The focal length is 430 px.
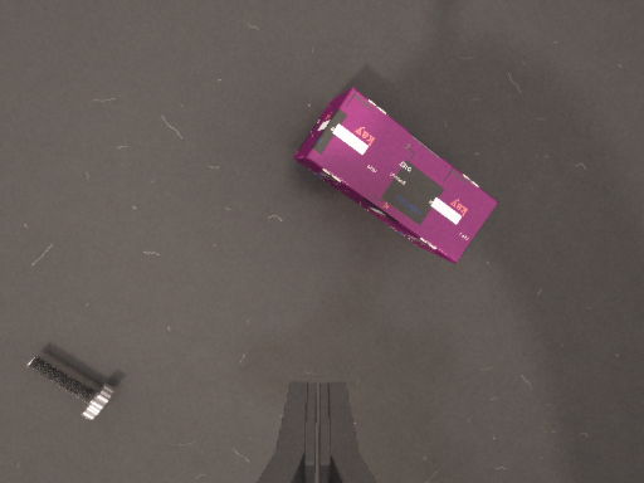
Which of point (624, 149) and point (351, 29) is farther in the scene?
point (624, 149)

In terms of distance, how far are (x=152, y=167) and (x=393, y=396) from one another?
0.206 m

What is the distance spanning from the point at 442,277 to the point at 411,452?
0.412 ft

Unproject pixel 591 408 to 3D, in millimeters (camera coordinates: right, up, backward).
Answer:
(203, -125, -320)

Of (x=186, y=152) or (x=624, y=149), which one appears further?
(x=624, y=149)

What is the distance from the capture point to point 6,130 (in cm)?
21.1

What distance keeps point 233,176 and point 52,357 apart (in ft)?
0.466

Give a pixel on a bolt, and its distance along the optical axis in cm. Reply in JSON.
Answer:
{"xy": [74, 386], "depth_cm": 22.9}

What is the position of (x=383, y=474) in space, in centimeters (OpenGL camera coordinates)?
(4.2, -16.1, -29.3)

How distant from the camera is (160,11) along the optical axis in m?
0.215

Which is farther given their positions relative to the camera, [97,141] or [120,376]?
[120,376]

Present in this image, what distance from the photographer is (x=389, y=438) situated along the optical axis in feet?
0.948

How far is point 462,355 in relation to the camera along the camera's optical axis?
0.946 ft

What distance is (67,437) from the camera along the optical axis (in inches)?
9.66

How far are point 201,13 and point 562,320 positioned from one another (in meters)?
0.300

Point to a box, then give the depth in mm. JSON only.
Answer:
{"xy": [395, 176], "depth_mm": 205}

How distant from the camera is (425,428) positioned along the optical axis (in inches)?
11.55

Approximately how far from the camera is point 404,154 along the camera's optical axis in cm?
20.4

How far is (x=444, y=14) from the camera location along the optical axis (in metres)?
0.243
